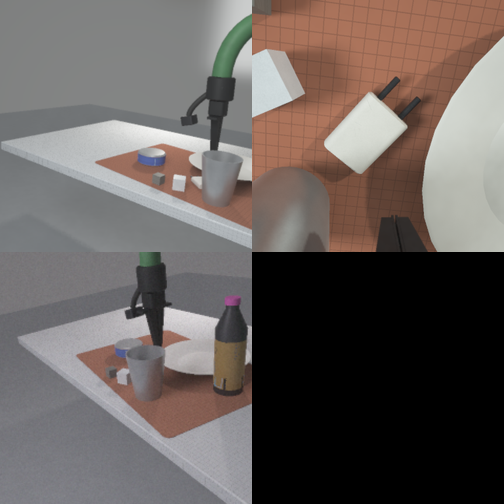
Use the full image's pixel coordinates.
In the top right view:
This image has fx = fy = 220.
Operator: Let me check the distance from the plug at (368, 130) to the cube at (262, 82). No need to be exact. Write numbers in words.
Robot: Seven centimetres
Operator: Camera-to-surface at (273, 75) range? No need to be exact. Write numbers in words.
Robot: Eleven centimetres
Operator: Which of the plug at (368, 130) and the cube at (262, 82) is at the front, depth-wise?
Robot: The cube
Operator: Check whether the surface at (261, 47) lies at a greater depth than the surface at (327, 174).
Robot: Nope
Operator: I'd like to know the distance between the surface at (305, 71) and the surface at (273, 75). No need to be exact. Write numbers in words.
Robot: Three centimetres
